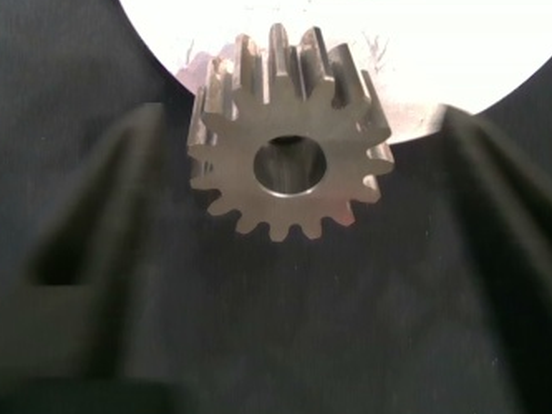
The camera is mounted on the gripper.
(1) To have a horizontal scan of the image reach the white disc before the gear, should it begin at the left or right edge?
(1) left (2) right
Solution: 2
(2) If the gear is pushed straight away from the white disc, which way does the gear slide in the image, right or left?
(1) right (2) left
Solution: 2
